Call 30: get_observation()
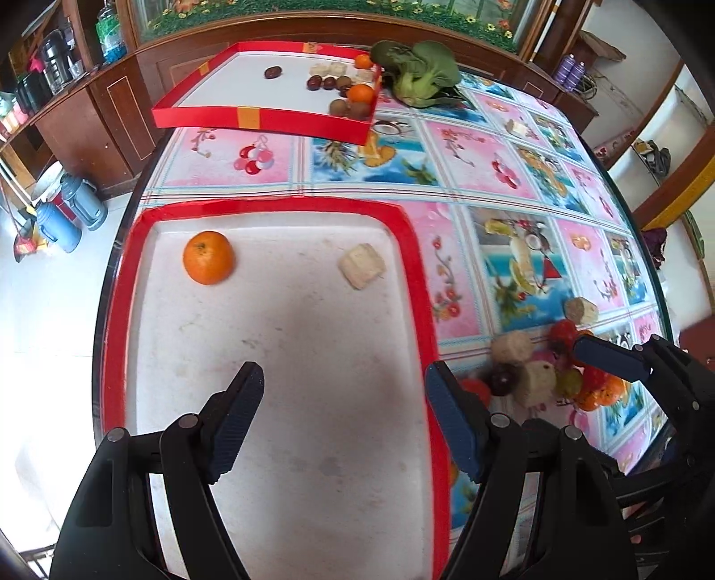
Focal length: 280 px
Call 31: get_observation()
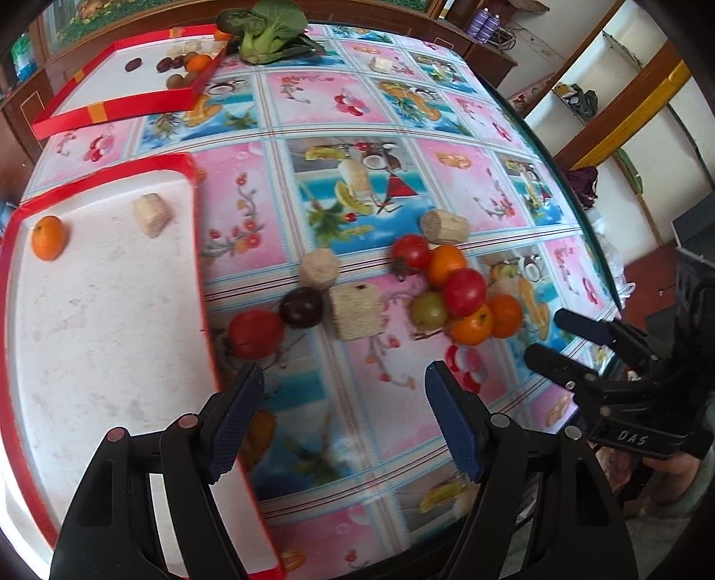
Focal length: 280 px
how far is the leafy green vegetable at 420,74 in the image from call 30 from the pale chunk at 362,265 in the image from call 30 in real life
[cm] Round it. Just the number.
29

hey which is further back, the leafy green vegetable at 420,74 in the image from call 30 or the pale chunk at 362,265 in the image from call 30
leafy green vegetable

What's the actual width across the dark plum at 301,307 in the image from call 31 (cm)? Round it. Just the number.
3

